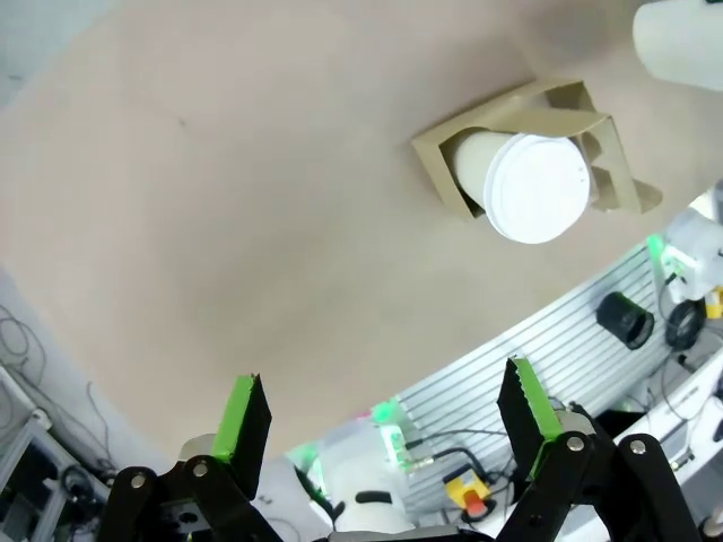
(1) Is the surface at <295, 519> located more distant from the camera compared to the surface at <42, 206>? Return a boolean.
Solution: True
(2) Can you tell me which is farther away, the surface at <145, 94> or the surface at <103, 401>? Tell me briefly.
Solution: The surface at <103, 401> lies farther out.
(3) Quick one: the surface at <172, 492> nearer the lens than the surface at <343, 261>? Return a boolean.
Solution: True
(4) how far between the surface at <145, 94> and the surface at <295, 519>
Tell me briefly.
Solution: Roughly 202.7cm.
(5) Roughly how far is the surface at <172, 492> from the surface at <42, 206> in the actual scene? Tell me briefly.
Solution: Roughly 47.0cm in a straight line.
